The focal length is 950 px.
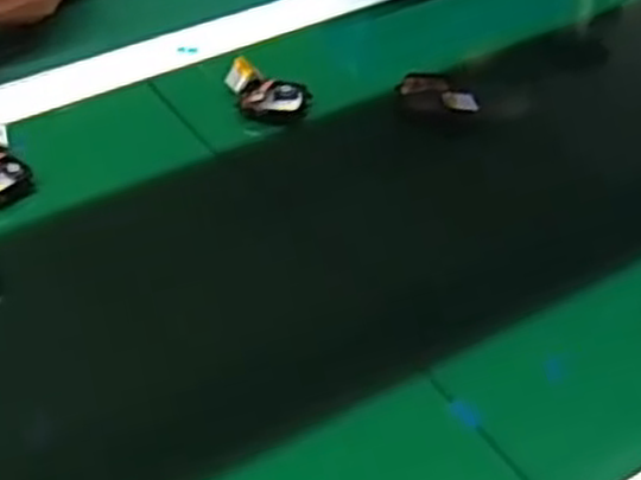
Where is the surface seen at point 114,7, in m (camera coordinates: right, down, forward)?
(-0.164, -0.184, 0.726)

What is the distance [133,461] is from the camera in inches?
26.13

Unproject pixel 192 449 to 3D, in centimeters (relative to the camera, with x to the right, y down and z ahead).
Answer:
(-9.1, 14.4, 66.6)

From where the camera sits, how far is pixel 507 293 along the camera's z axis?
1.349m

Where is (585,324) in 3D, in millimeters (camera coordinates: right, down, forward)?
(134, 42, 513)

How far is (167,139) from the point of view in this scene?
2.036 feet

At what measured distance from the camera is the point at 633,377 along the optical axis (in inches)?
19.54

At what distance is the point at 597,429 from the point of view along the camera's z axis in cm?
47.0

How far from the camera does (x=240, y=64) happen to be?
64.4cm

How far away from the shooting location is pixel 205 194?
2.118 ft

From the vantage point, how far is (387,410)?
1.548 ft

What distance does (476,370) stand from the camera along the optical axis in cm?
49.0
